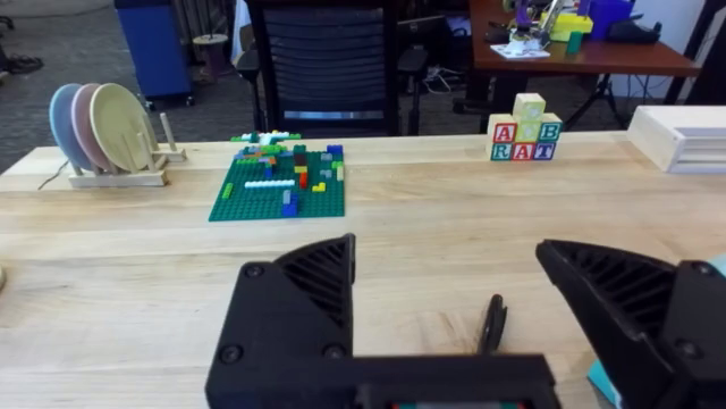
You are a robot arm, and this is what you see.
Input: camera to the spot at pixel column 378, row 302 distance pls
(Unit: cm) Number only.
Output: 38.5
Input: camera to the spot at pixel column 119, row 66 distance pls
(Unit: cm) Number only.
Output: 402.5
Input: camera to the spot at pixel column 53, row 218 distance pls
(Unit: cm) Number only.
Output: 50.8
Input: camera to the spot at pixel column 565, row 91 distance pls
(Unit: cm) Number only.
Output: 318.1
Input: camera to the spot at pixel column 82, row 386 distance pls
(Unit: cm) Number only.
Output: 32.3
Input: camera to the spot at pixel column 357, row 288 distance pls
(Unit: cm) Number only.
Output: 40.1
